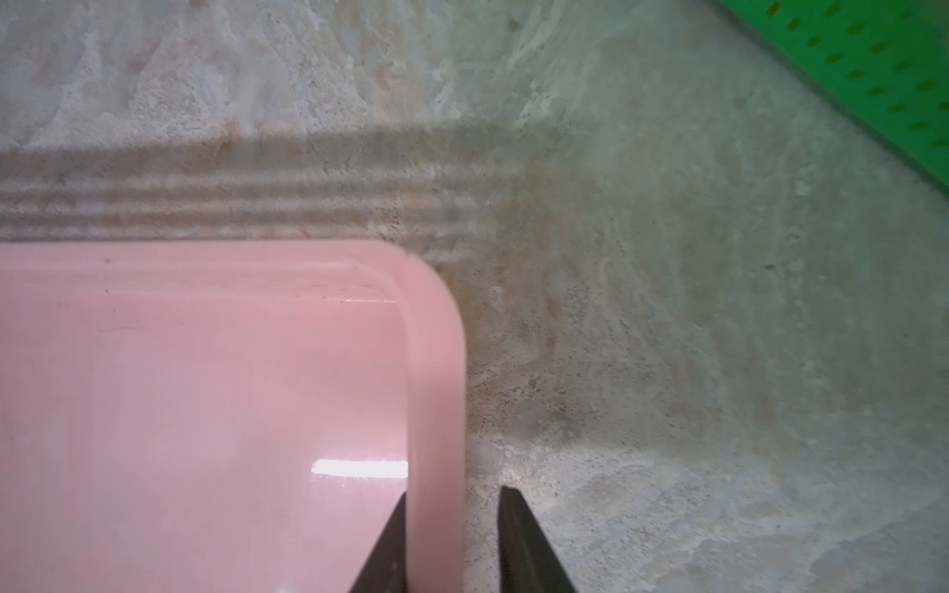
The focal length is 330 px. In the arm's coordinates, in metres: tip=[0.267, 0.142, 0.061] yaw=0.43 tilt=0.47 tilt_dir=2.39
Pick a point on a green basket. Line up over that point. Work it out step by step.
Green basket: at (838, 38)
Where the gripper would land: (485, 434)
Gap right in the image ≈ 0.112 m
Gap up in the image ≈ 0.131 m
Image right, in the arm's axes = (cos(yaw), sin(yaw)) = (cos(0.43), sin(0.43)) = (0.909, 0.417)
Image up, in the arm's axes = (-sin(yaw), cos(yaw)) = (-0.417, 0.909)
Move = gap right * image right + gap up * image up = 0.112 * (0.909, 0.417) + 0.131 * (-0.417, 0.909) = (0.047, 0.166) m
Goal = tip + move = (0.267, 0.142) + (0.047, 0.166) = (0.314, 0.308) m
Length of the move = sqrt(0.047^2 + 0.166^2) = 0.173 m
Lined up before moving (within 0.02 m)? 0.173 >= 0.02, so no
